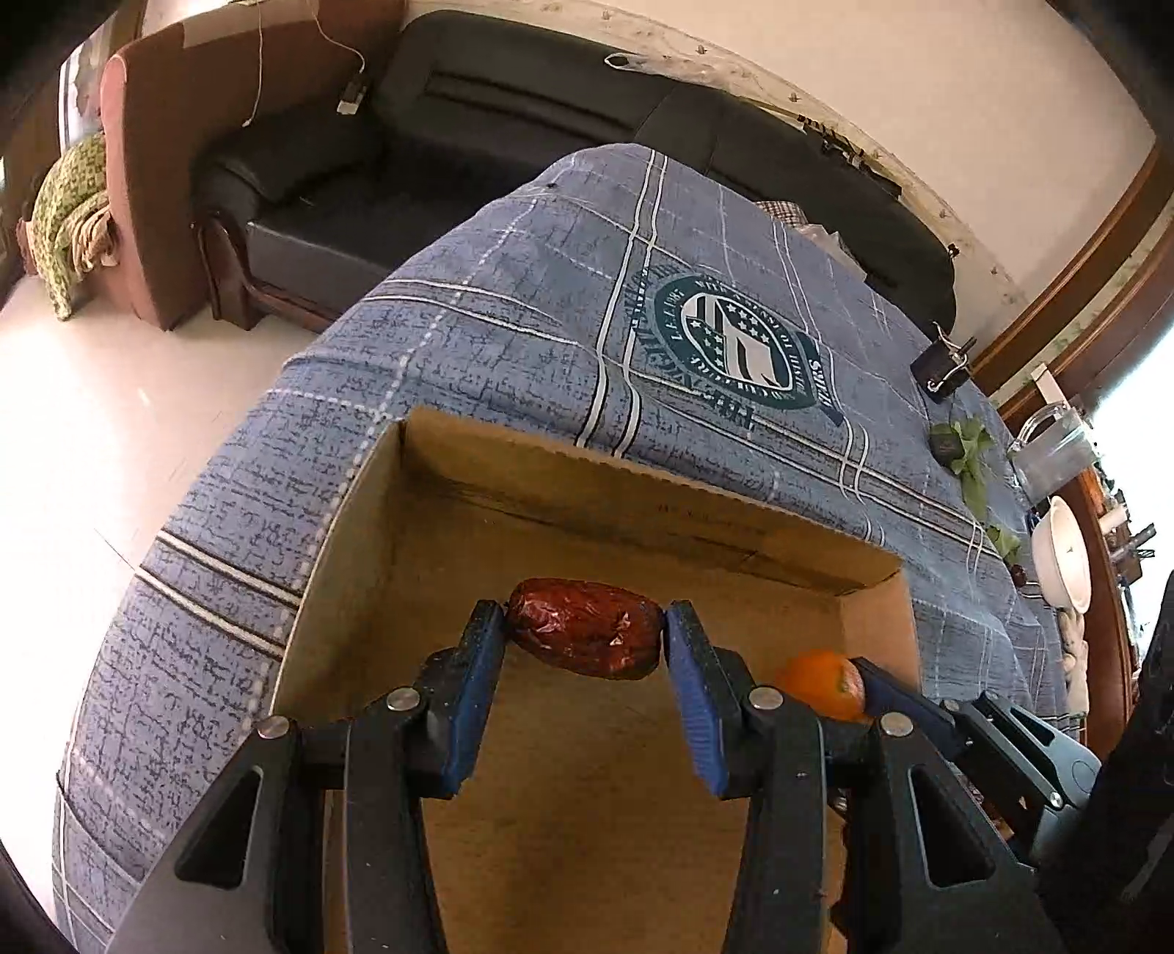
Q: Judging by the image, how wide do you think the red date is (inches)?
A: 1.0 inches
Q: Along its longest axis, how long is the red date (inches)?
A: 1.6 inches
